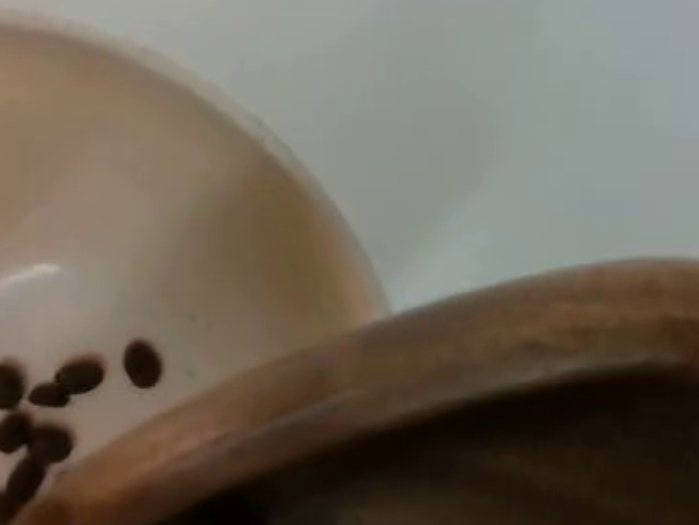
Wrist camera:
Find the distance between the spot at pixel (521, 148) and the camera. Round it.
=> 38 cm
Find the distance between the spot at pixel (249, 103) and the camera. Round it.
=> 37 cm
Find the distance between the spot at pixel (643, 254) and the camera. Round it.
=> 37 cm
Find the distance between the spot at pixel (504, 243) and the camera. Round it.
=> 37 cm
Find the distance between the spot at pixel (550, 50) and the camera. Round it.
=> 38 cm
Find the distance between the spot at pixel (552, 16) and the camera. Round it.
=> 38 cm
